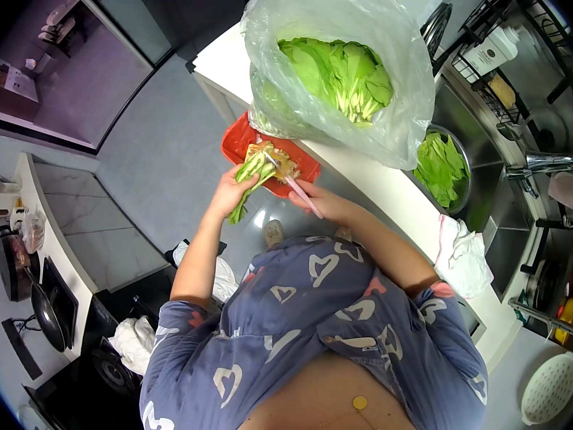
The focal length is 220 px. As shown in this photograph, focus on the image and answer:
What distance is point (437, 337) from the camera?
18.5 centimetres

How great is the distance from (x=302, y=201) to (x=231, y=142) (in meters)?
0.34

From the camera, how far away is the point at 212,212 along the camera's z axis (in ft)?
1.40

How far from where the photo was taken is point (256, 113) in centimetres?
43.3

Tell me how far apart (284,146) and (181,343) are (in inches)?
25.56

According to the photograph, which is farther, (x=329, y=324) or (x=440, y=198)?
(x=440, y=198)

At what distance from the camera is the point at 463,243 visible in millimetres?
453

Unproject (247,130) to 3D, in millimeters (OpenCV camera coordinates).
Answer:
(-116, -250, 614)

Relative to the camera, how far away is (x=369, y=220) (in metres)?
0.38

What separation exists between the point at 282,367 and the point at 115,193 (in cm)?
180.5

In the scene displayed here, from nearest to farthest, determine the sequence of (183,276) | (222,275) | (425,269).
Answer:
(425,269)
(183,276)
(222,275)

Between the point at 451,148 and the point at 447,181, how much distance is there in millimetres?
132

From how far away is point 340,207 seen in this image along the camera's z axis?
15.71 inches

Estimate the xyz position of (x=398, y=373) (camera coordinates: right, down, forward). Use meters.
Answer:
(0.108, 0.153, 0.152)

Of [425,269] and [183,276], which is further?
[183,276]

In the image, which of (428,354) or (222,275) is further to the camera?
(222,275)

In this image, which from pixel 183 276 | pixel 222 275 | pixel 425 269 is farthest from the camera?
pixel 222 275

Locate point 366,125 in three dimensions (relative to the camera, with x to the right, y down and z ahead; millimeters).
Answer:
(162, -183, 403)

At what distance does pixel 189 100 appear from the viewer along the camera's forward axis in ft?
3.73

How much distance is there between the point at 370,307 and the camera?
0.820 ft

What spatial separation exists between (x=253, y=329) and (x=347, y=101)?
16.91 inches

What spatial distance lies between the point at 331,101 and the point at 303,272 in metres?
0.32

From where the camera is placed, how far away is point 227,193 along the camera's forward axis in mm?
439
